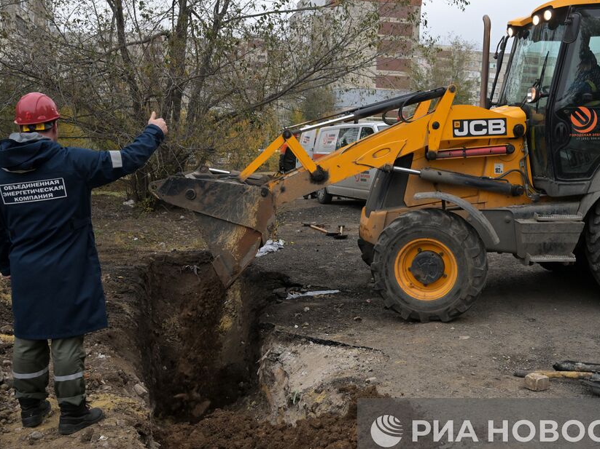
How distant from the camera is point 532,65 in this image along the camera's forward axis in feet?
21.1

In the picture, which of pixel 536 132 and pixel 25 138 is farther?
pixel 536 132

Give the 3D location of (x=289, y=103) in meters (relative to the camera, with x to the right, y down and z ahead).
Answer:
(-0.18, -2.28, 12.59)

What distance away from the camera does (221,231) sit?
6.05 meters

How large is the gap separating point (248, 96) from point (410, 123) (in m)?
5.66

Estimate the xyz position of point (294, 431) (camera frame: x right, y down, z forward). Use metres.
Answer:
(-0.03, 1.36, 4.40)

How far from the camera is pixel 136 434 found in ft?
13.5

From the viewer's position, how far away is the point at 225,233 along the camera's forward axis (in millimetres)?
6041

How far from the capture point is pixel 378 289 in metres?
6.63

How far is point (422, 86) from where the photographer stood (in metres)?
33.2

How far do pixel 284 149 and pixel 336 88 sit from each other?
688 centimetres

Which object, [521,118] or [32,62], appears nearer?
[521,118]

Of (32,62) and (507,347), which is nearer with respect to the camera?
(507,347)

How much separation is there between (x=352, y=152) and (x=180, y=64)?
18.0 feet

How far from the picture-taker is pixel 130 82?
36.0 feet

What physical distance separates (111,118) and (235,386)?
5.94 metres

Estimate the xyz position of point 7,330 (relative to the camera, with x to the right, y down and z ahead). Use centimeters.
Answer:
(-245, 89, 586)

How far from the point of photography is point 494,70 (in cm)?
764

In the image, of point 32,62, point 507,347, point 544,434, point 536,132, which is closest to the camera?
point 544,434

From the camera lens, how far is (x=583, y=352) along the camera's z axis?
5.10 m

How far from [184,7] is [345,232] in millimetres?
4494

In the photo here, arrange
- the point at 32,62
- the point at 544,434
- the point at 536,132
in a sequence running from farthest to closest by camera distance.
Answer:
1. the point at 32,62
2. the point at 536,132
3. the point at 544,434

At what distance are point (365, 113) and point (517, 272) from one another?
328 centimetres
